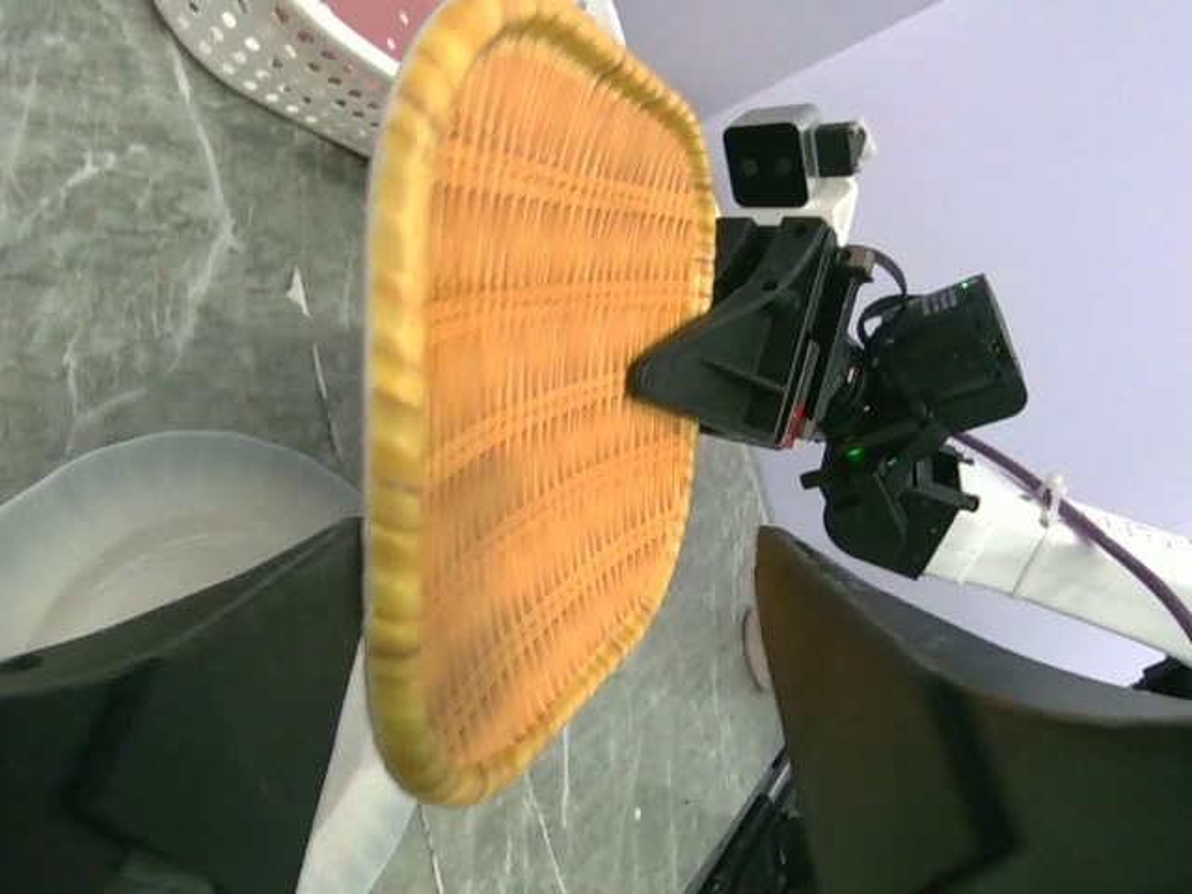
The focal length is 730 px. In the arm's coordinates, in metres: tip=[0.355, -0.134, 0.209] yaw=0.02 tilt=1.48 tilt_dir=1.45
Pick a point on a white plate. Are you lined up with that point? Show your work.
White plate: at (151, 520)
Going straight down, the gripper lands at: (439, 573)
Error right in the picture ≈ -0.016 m
Error up in the picture ≈ 0.040 m
Picture right, in the arm's axes = (cos(yaw), sin(yaw)) = (cos(0.02), sin(0.02)) = (1.000, 0.020)
Picture up, in the arm's axes = (-sin(yaw), cos(yaw)) = (-0.020, 1.000)
Move = error right × picture right + error up × picture up = -0.016 × (1.000, 0.020) + 0.040 × (-0.020, 1.000) = (-0.017, 0.040) m
Goal = tip + move = (0.355, -0.134) + (-0.017, 0.040) = (0.338, -0.094) m
Length of the move = √((-0.017)² + 0.040²) = 0.043 m
Lined up (within 0.02 m)? 0.043 ≥ 0.02, so no
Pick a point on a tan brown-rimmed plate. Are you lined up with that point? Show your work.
Tan brown-rimmed plate: at (544, 209)
Going straight down, the gripper lands at: (439, 573)
Error right in the picture ≈ -0.004 m
Error up in the picture ≈ 0.098 m
Picture right, in the arm's axes = (cos(yaw), sin(yaw)) = (cos(0.02), sin(0.02)) = (1.000, 0.020)
Picture up, in the arm's axes = (-sin(yaw), cos(yaw)) = (-0.020, 1.000)
Move = error right × picture right + error up × picture up = -0.004 × (1.000, 0.020) + 0.098 × (-0.020, 1.000) = (-0.006, 0.098) m
Goal = tip + move = (0.355, -0.134) + (-0.006, 0.098) = (0.349, -0.036) m
Length of the move = √((-0.006)² + 0.098²) = 0.098 m
Lined up (within 0.02 m)? 0.098 ≥ 0.02, so no
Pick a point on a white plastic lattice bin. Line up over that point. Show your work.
White plastic lattice bin: at (291, 54)
Going straight down, the gripper lands at: (439, 573)
Error right in the picture ≈ -0.036 m
Error up in the picture ≈ 0.247 m
Picture right, in the arm's axes = (cos(yaw), sin(yaw)) = (cos(0.02), sin(0.02)) = (1.000, 0.020)
Picture up, in the arm's axes = (-sin(yaw), cos(yaw)) = (-0.020, 1.000)
Move = error right × picture right + error up × picture up = -0.036 × (1.000, 0.020) + 0.247 × (-0.020, 1.000) = (-0.041, 0.246) m
Goal = tip + move = (0.355, -0.134) + (-0.041, 0.246) = (0.314, 0.112) m
Length of the move = √((-0.041)² + 0.246²) = 0.249 m
Lined up before moving (within 0.02 m)? 0.249 ≥ 0.02, so no
